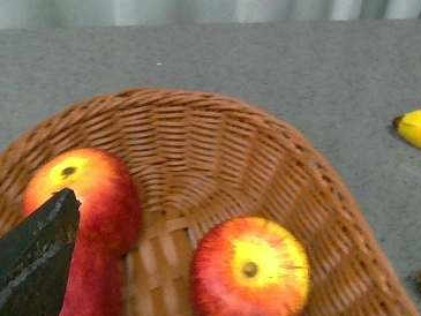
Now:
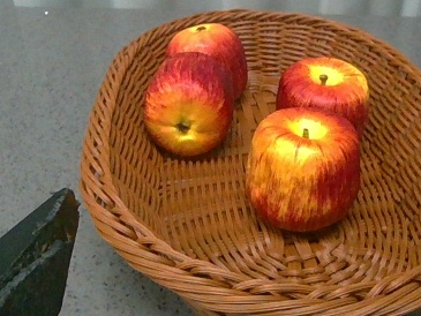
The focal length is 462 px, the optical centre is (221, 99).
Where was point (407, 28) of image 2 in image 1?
[338, 38]
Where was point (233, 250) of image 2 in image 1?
out of view
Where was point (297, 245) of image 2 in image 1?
out of view
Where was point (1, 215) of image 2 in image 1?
out of view
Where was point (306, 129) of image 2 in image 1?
out of view
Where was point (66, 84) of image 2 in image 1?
out of view
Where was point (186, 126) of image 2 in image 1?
out of view
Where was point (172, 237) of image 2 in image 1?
out of view
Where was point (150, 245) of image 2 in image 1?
out of view
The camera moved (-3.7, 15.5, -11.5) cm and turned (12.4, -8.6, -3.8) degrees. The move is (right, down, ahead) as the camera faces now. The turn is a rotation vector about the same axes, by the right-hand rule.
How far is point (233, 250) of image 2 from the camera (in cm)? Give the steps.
Match in image 1: out of view, so can't triangulate
Estimated depth: about 26.3 cm
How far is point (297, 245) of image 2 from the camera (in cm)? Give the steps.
Match in image 1: out of view, so can't triangulate
Estimated depth: about 26.9 cm
